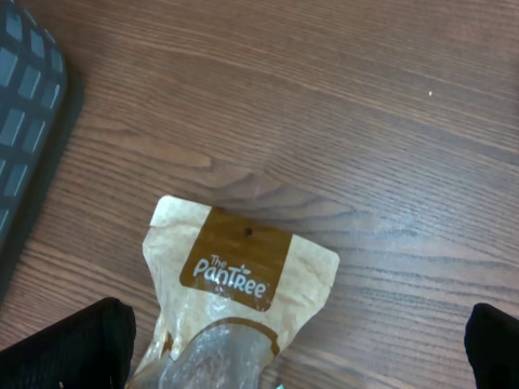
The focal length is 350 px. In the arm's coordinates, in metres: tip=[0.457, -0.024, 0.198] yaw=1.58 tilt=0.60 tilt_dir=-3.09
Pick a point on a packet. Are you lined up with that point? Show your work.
Packet: pixel (243, 276)
Spot straight below the gripper: (301, 272)
Offset right in the picture ≈ -0.040 m
Offset up in the picture ≈ -0.002 m
Picture right, in the arm's axes = (cos(yaw), sin(yaw)) = (cos(1.58), sin(1.58)) = (-0.009, 1.000)
Picture up, in the arm's axes = (-sin(yaw), cos(yaw)) = (-1.000, -0.009)
Move = offset right × picture right + offset up × picture up = -0.040 × (-0.009, 1.000) + (-0.002) × (-1.000, -0.009) = (0.002, -0.040) m
Target = tip + move = (0.457, -0.024) + (0.002, -0.040) = (0.459, -0.064) m
Distance to move = √(0.002² + (-0.040)²) = 0.040 m
Lined up (within 0.02 m)? 0.040 ≥ 0.02, so no
